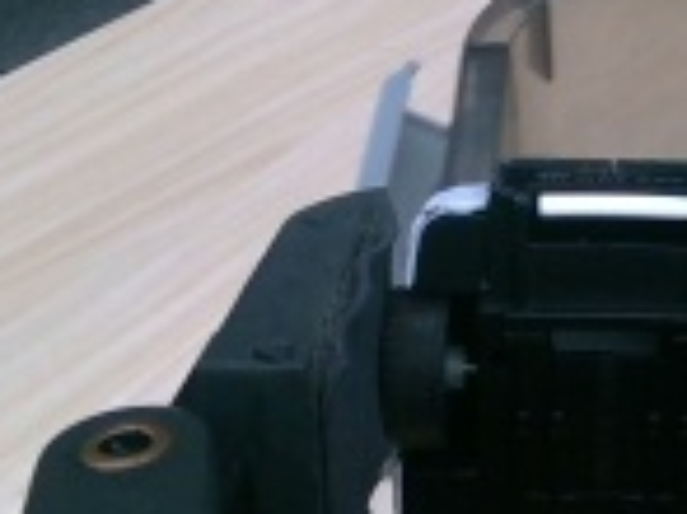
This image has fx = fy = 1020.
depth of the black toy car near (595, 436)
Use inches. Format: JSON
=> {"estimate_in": 3.7}
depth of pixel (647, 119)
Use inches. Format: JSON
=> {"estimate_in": 9.8}
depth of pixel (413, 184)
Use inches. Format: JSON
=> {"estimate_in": 8.3}
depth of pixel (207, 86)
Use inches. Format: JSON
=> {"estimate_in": 16.6}
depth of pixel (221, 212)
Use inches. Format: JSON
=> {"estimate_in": 14.8}
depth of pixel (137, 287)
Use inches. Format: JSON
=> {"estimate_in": 14.1}
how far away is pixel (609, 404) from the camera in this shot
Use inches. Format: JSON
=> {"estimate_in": 3.6}
